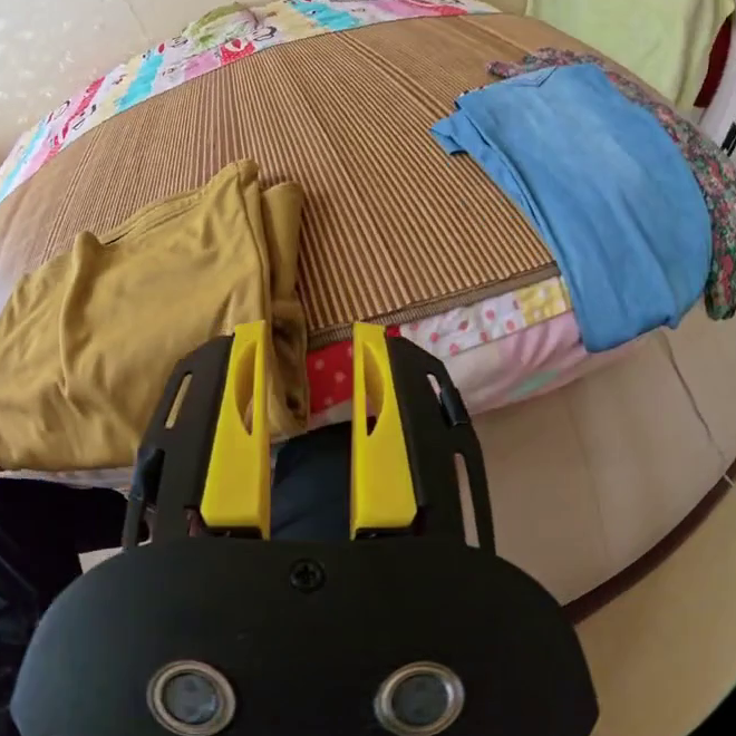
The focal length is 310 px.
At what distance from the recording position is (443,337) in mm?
236

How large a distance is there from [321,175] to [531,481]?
0.90m

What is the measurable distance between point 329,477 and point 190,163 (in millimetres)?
423

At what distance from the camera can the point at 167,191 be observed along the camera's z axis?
1.000 feet

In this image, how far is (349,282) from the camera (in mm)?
241

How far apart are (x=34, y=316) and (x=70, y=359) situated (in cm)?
16.8

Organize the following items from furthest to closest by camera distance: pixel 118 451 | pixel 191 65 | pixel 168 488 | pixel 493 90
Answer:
1. pixel 191 65
2. pixel 493 90
3. pixel 118 451
4. pixel 168 488

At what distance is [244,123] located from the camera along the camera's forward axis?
34.1 centimetres

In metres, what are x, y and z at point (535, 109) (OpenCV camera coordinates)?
(0.206, -0.273, 0.256)

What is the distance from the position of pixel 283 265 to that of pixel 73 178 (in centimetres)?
59.0

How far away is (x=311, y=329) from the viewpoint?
8.97 inches

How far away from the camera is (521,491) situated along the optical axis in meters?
0.82

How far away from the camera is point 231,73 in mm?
425

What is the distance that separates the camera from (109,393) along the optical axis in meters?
0.19

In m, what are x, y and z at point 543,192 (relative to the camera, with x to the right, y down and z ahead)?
(0.172, -0.155, 0.247)

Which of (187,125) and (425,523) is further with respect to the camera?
(187,125)

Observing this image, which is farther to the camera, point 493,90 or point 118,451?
point 493,90

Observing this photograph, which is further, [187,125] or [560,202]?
[187,125]

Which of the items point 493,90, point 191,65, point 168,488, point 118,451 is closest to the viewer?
point 168,488

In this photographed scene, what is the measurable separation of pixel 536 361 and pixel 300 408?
0.649 ft

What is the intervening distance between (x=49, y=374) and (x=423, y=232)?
388mm

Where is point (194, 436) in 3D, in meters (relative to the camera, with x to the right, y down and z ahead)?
(-0.043, 0.018, 0.070)

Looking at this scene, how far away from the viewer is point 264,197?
0.786 feet
